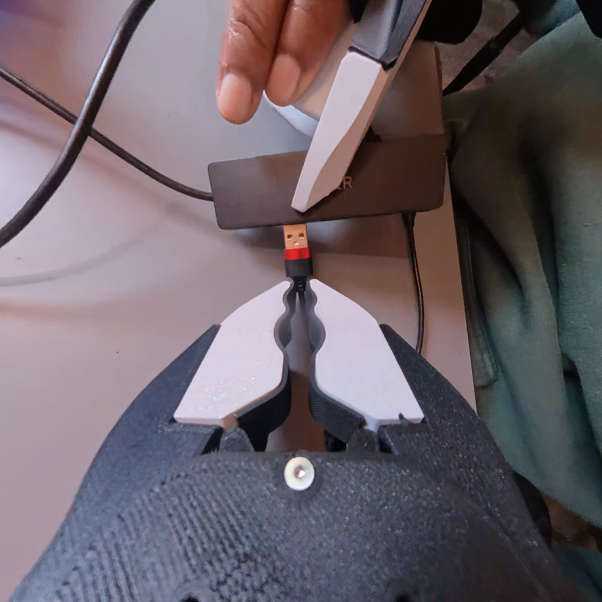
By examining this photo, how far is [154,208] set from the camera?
0.135 metres

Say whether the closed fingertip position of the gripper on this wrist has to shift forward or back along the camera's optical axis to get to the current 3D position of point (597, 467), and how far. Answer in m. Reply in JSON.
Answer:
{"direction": "forward", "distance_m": 0.027}

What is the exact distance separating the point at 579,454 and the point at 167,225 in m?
0.306

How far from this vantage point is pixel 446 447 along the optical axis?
58mm

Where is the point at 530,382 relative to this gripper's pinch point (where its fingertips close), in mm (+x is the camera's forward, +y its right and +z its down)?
(35, 164, 67)

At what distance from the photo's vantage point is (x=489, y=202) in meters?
0.182

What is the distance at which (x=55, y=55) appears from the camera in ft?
0.412

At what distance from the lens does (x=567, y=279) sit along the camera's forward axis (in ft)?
0.533

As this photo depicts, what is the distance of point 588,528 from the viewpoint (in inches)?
7.66

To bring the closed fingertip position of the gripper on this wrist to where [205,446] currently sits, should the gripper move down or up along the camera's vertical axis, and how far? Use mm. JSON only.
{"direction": "down", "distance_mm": 42}

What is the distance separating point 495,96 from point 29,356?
0.331m

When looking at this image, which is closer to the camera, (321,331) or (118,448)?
(118,448)

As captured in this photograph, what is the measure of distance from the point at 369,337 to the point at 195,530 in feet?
0.223

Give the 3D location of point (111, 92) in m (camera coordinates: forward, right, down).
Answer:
(0.132, -0.100, -0.110)

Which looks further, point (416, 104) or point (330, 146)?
point (416, 104)

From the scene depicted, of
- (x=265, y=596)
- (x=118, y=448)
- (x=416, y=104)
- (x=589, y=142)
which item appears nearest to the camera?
(x=265, y=596)

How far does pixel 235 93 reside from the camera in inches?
3.67

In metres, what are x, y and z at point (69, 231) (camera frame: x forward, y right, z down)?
(0.122, -0.112, -0.034)

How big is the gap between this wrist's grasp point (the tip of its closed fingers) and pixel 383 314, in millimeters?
68

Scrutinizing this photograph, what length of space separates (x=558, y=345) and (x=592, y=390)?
0.095ft

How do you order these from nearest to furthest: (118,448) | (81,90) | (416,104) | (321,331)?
(118,448)
(321,331)
(81,90)
(416,104)

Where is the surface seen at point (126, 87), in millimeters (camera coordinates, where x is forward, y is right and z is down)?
(135, -93, -114)

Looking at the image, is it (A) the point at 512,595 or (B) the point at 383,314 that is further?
(B) the point at 383,314

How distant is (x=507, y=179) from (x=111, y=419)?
0.926 feet

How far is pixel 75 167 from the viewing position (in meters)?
0.125

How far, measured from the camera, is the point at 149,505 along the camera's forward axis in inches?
1.78
